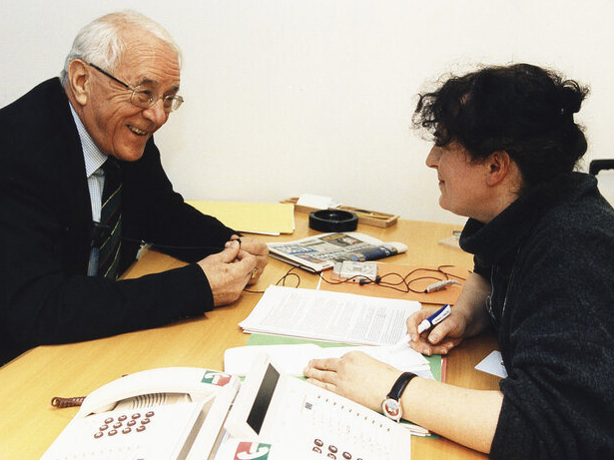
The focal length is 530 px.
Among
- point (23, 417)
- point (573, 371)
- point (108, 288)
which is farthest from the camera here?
point (108, 288)

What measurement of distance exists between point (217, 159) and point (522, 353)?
173 centimetres

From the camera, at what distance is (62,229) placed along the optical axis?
1246mm

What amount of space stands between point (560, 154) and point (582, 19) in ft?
4.30

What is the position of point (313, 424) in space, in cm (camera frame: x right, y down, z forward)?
(1, 28, 76)

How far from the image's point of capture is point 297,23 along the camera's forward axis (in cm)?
212

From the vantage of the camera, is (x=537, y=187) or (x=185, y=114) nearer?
(x=537, y=187)

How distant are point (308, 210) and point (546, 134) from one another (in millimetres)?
1311

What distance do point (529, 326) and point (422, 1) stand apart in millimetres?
1586

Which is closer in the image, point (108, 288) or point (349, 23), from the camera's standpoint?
point (108, 288)

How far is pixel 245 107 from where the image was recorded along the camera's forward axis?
7.35 ft

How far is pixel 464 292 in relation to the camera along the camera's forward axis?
4.16ft

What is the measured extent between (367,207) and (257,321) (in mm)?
1158

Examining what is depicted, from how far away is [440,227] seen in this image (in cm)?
206

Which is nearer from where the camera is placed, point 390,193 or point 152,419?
point 152,419

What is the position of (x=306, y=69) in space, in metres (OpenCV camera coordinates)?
(0.00, -0.66, 2.17)

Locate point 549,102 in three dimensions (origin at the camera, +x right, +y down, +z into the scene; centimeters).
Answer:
(43, -23, 93)

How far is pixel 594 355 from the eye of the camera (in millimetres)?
746

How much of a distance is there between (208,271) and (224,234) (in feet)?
1.43

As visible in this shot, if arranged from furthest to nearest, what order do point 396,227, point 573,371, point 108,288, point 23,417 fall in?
point 396,227 → point 108,288 → point 23,417 → point 573,371

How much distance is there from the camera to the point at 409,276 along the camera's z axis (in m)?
1.55

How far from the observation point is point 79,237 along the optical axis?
131cm

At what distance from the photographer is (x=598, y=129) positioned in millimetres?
2006
